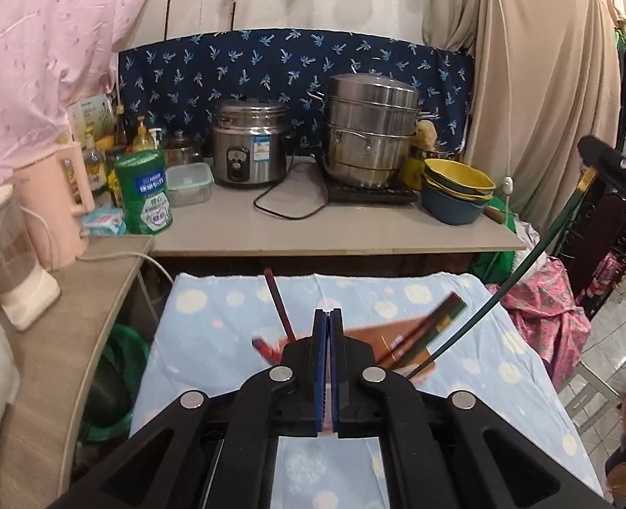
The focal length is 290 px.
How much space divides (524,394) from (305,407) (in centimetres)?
50.9

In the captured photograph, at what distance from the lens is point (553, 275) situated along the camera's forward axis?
0.795 metres

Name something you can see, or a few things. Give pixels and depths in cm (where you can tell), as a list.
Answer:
- light blue dotted cloth (214, 327): 44.9 cm
- rice cooker (250, 143): 76.4 cm
- counter (327, 228): 70.9 cm
- pink kettle (53, 205)
- holder (392, 336): 30.4 cm
- green chopstick (533, 256)

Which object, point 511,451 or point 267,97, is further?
point 267,97

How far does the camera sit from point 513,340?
0.461 meters

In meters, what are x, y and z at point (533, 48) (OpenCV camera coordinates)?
(0.874, -0.817, 0.667)

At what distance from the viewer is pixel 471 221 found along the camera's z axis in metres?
0.796

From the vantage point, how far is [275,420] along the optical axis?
6.5 cm

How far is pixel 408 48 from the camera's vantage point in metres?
0.857

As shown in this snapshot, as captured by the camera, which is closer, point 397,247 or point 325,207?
point 397,247

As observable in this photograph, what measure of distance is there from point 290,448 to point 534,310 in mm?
935

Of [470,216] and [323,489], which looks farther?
[470,216]

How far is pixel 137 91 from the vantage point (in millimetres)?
845

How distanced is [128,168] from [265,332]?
45.1 centimetres

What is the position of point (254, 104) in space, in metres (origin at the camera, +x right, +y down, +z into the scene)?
(-0.172, -0.429, 0.739)

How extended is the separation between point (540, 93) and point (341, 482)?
1.415m

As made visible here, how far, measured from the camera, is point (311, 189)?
0.901 m

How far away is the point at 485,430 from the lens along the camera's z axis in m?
0.049
